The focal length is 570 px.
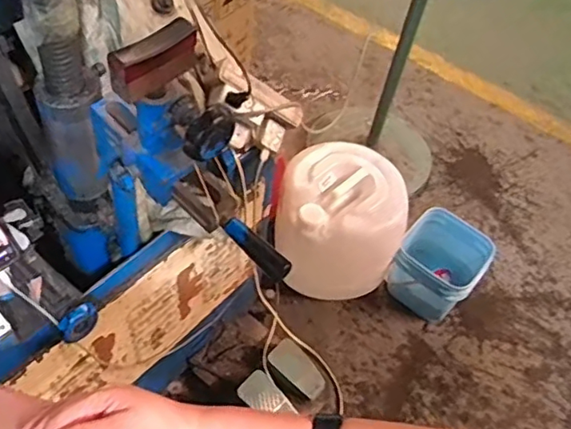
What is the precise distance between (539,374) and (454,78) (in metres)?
1.172

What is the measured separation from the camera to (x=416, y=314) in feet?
5.115

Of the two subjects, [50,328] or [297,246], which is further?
[297,246]

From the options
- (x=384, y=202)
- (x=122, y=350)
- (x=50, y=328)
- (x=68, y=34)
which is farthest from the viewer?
(x=384, y=202)

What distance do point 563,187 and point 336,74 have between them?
90.8 cm

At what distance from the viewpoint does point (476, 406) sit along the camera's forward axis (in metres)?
1.411

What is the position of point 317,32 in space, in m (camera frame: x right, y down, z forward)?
(0.132, -0.741, 2.332)

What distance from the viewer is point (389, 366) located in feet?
4.767

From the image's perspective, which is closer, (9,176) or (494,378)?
(9,176)

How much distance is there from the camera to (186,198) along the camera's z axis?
0.598 m

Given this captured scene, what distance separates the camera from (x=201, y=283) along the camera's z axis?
3.523 feet

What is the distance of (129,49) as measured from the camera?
1.569 feet

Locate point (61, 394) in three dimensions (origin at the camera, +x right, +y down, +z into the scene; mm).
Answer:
(-344, 276, 881)

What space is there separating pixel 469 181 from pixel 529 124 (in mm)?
428

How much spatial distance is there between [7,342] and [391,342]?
39.23 inches

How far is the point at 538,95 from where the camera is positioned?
2230mm

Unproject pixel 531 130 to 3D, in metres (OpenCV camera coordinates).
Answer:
(0.905, -0.311, 2.108)

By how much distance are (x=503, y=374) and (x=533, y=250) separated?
449mm

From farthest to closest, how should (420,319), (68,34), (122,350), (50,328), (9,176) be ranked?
(420,319) → (9,176) → (122,350) → (50,328) → (68,34)

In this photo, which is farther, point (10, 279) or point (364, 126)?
point (364, 126)

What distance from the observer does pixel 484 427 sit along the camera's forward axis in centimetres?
138.2

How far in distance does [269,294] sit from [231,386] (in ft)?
0.908

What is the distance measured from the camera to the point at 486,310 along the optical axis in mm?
1604
